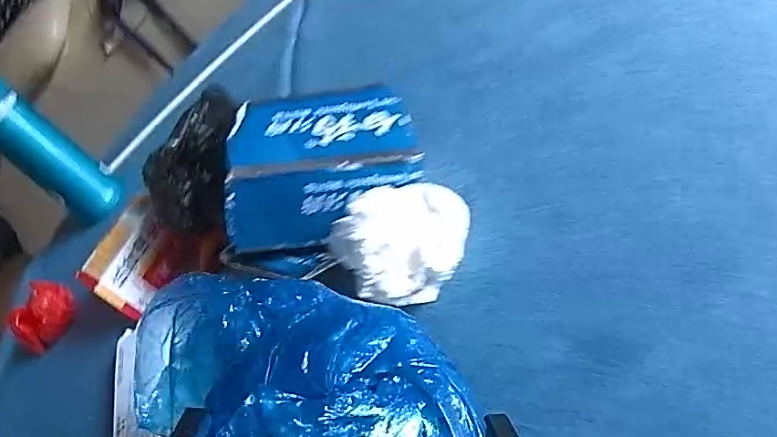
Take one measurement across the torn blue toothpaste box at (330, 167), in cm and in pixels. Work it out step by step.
Real size ≈ 9.1 cm
Edge pixels: (225, 182), (422, 155)
Size in the image = √((422 − 225)² + (182 − 155)²) = 199 px
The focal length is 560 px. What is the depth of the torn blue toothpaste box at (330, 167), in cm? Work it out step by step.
Distance = focal length × real size ÷ size in the image = 560 × 9.1 ÷ 199 = 25.6 cm
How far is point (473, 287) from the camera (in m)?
0.23
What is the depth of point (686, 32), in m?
0.23
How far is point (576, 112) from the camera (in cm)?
24.7
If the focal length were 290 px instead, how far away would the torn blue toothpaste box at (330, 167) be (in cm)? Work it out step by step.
Distance = focal length × real size ÷ size in the image = 290 × 9.1 ÷ 199 = 13.3 cm
